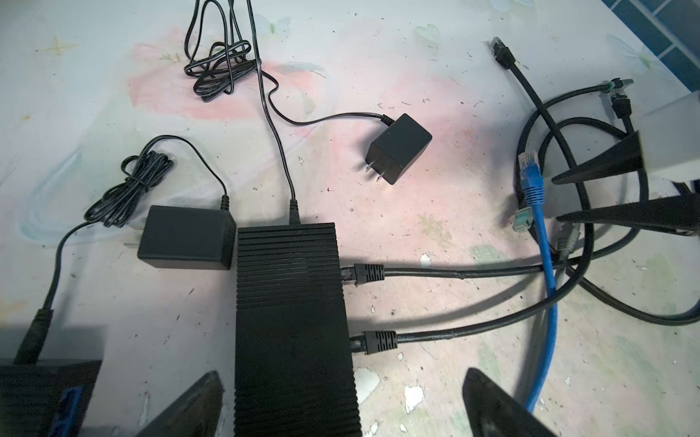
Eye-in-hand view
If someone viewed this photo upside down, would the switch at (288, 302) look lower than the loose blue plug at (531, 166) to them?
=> no
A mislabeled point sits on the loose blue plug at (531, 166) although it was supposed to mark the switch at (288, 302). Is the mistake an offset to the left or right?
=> right
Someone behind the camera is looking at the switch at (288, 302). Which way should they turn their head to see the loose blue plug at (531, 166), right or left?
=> right
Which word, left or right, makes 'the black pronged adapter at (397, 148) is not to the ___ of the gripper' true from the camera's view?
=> left
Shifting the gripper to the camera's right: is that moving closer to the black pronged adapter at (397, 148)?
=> yes
